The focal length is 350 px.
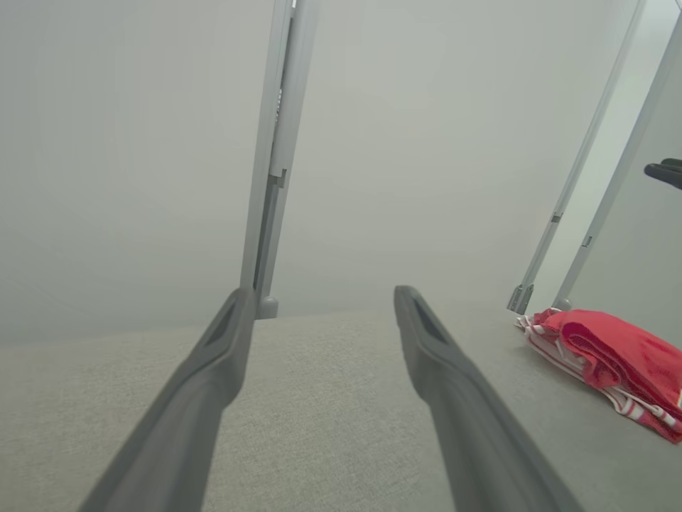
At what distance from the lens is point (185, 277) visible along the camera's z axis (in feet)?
1.962

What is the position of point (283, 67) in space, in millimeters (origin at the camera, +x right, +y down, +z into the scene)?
(-95, -312, 568)

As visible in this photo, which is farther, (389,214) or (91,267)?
(389,214)

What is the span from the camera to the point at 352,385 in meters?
0.309

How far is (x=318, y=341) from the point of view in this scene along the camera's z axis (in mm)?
373

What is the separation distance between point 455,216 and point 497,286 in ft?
1.202

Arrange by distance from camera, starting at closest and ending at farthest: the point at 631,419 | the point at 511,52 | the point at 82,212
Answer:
the point at 631,419 → the point at 82,212 → the point at 511,52

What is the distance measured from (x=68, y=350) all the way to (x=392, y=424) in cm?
27.7

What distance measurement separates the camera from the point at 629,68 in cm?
93.1

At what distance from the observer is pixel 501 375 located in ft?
1.254

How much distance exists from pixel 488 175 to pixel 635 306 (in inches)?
21.64

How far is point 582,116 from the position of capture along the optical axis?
3.203 feet

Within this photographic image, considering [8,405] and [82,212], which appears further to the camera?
[82,212]

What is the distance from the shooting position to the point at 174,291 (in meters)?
0.595

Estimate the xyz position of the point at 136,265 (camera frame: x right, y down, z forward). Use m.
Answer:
(-0.324, 0.015, 0.541)

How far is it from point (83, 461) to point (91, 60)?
45.5 centimetres

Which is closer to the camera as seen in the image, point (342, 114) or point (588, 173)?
point (342, 114)

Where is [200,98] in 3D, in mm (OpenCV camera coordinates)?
(-206, -231, 500)

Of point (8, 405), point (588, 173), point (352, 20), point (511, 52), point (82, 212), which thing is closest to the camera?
point (8, 405)

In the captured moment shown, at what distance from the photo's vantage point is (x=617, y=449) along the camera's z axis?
1.033 ft

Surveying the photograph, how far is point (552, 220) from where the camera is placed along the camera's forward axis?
3.634ft

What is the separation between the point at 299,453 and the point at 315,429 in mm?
24

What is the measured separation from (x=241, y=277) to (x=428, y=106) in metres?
0.516
